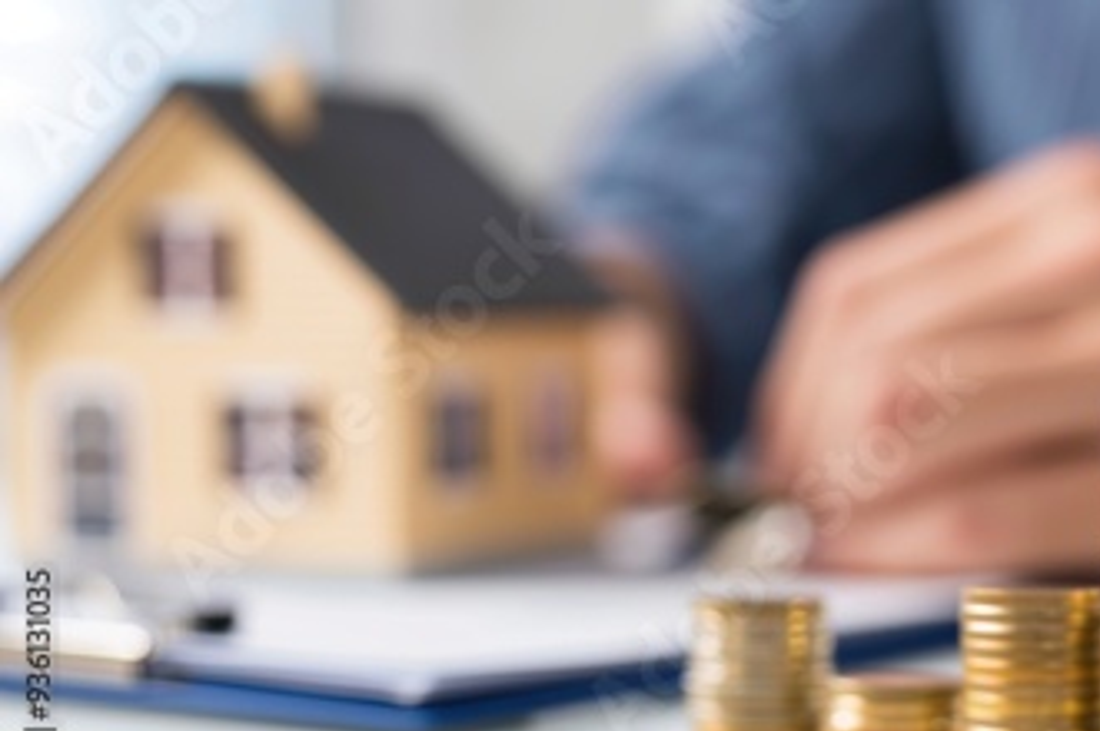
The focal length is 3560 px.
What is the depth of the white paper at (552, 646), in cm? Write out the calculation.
Endpoints: (163, 641), (912, 636)
Real size ≈ 15.4 cm
Apparent size = √((912 - 163)² + (641 - 636)²) = 749 px
Distance = focal length × real size / apparent size = 3560 × 15.4 / 749 = 73.2 cm
